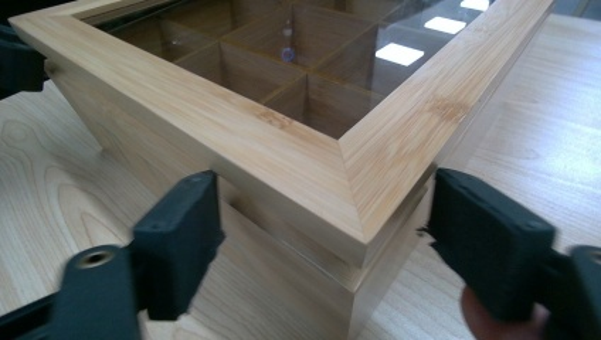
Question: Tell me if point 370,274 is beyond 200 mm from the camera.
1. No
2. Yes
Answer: 1. No

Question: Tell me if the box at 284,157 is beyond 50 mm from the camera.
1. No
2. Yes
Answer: 2. Yes

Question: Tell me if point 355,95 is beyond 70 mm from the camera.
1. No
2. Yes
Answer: 2. Yes

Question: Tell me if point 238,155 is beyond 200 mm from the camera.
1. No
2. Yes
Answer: 1. No

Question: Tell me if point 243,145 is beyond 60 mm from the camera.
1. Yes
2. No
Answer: 1. Yes

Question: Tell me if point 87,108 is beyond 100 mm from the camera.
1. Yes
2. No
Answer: 1. Yes

